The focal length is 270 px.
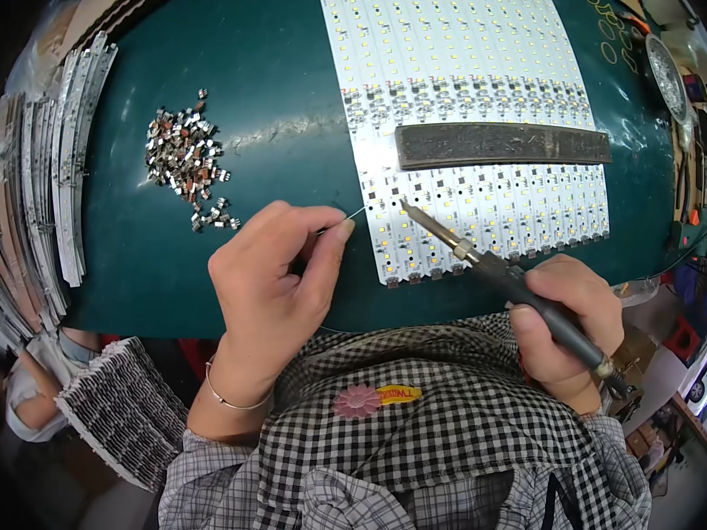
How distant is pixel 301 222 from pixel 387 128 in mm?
100

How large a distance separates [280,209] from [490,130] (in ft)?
0.508

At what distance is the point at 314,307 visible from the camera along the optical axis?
0.530 feet

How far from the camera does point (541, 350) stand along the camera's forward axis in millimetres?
122

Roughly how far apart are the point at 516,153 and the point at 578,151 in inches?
2.76

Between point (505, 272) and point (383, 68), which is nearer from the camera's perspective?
point (505, 272)

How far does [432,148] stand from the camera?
0.168m

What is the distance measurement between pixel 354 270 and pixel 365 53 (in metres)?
0.178

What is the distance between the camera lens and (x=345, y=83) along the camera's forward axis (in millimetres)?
173

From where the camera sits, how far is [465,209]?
0.190 m

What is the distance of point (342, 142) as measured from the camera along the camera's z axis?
189mm

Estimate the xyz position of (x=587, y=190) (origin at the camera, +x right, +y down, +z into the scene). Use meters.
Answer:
(0.216, -0.069, 0.175)

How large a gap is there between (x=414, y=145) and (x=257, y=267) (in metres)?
0.127

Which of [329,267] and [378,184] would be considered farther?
[378,184]

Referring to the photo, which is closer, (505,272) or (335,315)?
(505,272)

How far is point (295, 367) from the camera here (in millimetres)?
336

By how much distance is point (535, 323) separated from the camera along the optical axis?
12.1 cm

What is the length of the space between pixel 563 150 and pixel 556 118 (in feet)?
0.125

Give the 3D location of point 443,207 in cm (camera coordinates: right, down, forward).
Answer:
(6.6, -4.3, 19.2)

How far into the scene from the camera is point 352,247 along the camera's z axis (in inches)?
8.53

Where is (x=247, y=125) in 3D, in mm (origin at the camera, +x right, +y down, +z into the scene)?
(-87, -112, 187)
